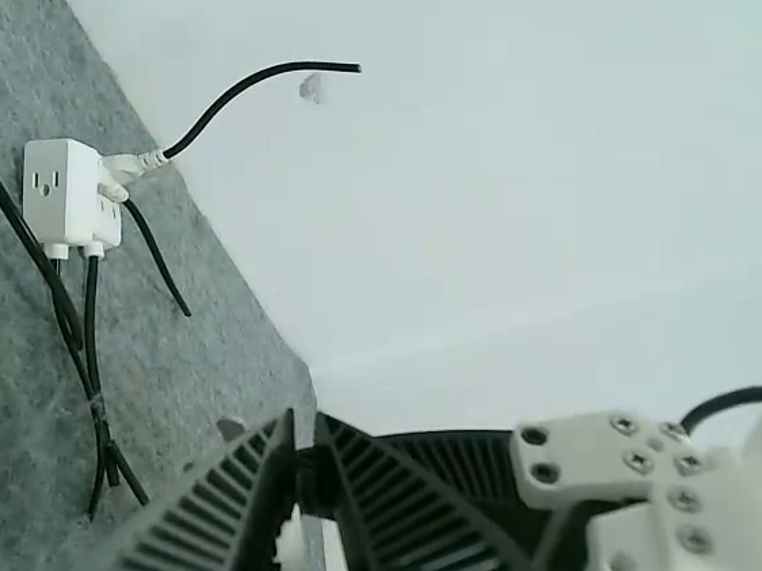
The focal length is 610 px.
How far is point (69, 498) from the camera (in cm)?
28.9
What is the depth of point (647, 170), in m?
0.559
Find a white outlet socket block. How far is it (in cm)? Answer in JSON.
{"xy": [65, 212], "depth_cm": 29.2}
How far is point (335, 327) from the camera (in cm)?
69.6
